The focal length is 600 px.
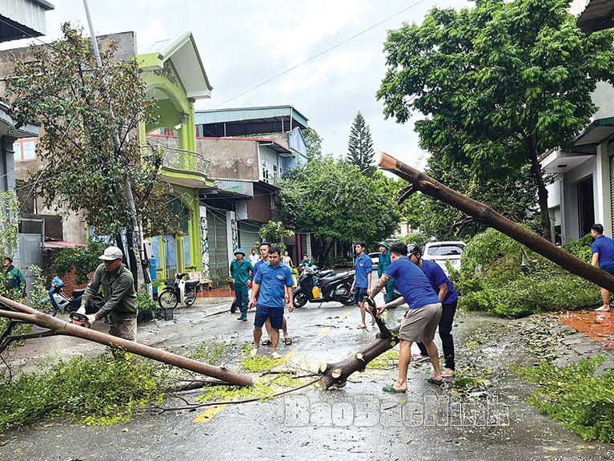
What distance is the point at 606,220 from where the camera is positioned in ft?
56.9

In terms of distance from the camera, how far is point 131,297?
762cm

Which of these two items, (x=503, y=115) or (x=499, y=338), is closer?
(x=499, y=338)

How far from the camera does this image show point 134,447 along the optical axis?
4.99 meters

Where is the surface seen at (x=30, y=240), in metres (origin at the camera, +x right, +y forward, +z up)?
(-7.84, 16.67, -0.29)

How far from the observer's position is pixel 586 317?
1112 centimetres

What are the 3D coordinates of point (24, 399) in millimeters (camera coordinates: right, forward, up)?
(-2855, 5951, -1707)

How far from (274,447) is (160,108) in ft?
69.1

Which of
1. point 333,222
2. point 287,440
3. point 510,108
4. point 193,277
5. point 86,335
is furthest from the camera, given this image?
point 333,222

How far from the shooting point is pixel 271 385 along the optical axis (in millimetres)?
6770

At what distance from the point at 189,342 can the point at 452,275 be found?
720 cm

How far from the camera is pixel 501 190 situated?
25.8m

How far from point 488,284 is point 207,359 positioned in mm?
8754

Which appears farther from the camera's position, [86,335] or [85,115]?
[85,115]

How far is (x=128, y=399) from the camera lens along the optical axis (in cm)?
620

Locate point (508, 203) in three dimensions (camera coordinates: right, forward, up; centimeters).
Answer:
(858, 2595, 116)

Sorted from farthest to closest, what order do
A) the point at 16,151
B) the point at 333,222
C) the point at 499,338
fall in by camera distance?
the point at 333,222 > the point at 16,151 > the point at 499,338

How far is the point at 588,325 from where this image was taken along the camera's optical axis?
1016 cm

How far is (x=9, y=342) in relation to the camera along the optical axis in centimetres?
626

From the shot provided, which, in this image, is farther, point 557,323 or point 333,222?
point 333,222

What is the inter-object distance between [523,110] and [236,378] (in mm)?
12025

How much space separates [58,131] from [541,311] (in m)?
11.2

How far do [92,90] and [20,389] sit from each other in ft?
28.6
